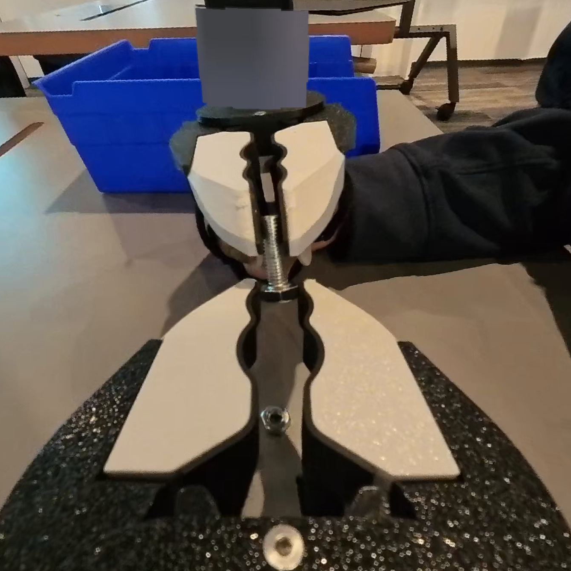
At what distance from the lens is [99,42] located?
611 mm

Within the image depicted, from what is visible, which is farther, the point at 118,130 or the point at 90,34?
the point at 90,34

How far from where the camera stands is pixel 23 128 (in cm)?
53.2

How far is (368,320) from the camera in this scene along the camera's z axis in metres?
0.104

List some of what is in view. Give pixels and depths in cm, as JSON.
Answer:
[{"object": "loose nut", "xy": [273, 419], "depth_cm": 17.7}, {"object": "blue bin", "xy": [135, 119], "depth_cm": 30.8}, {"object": "grey table", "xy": [25, 319], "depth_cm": 23.3}, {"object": "dark sleeve", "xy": [447, 199], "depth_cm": 26.0}, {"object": "silver bolt", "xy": [272, 248], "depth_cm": 12.1}]

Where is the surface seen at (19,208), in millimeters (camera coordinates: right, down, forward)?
(-267, -76, 349)

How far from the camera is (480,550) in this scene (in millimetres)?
51

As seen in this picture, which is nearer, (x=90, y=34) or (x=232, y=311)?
(x=232, y=311)

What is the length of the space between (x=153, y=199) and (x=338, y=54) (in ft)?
0.959

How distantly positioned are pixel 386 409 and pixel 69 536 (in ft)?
0.204

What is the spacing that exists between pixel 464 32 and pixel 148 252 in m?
4.345

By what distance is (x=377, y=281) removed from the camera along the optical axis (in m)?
0.261

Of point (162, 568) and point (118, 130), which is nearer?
point (162, 568)

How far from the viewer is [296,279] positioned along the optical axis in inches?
10.39

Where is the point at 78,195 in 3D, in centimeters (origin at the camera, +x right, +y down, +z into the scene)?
(-21.8, -9.3, 36.8)

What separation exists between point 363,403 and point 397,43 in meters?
4.094

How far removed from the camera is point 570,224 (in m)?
0.248

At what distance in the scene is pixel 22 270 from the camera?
274mm
